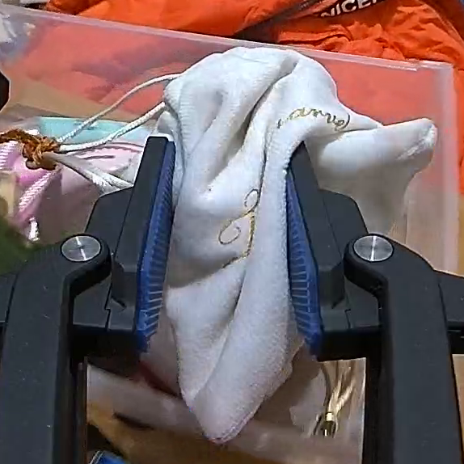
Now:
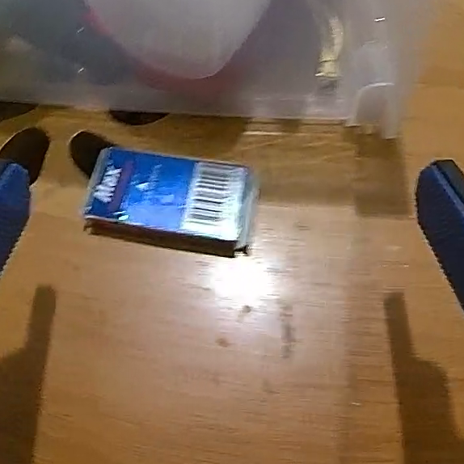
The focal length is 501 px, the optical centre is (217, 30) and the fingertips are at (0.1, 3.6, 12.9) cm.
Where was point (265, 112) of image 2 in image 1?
[255, 449]
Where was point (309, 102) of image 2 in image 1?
[299, 446]
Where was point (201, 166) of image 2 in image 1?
out of view
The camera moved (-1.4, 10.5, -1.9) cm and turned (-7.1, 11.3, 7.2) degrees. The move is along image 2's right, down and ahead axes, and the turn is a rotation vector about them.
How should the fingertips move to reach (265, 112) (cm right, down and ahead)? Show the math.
Match in image 1: (255, 449)
Lens distortion: too large to triangulate
Depth: about 17.2 cm
Right of the camera = (x - centre x) * depth / focal length = (265 - 217) * 17.2 / 501 = 1.6 cm
Down from the camera = (y - centre y) * depth / focal length = (112 - 30) * 17.2 / 501 = 2.8 cm
From the fingertips = (right, down, depth) - fingertips = (1.6, 2.8, 17.2) - (0.1, 3.6, 12.9) = (1.5, -0.8, 4.3) cm
Would closing now pinch that exact spot? no
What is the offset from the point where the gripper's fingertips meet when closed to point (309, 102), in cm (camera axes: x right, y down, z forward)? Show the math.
Match in image 1: (299, 446)
Lens distortion: too large to triangulate
Depth: about 16.8 cm
Right of the camera = (x - centre x) * depth / focal length = (309 - 217) * 16.8 / 501 = 3.1 cm
Down from the camera = (y - centre y) * depth / focal length = (102 - 30) * 16.8 / 501 = 2.4 cm
From the fingertips = (right, down, depth) - fingertips = (3.1, 2.4, 16.8) - (0.1, 3.6, 12.9) = (3.0, -1.2, 3.9) cm
Would closing now pinch that exact spot? no
